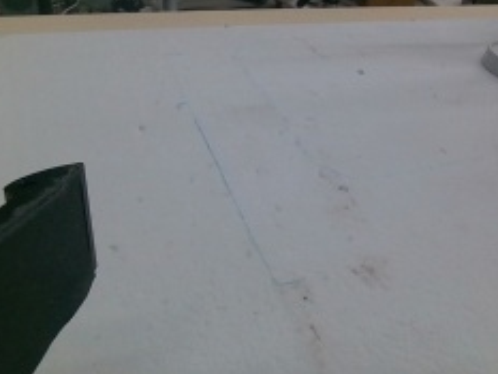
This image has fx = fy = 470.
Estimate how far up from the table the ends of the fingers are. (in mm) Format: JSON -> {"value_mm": 91}
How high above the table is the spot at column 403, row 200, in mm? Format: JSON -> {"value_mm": 0}
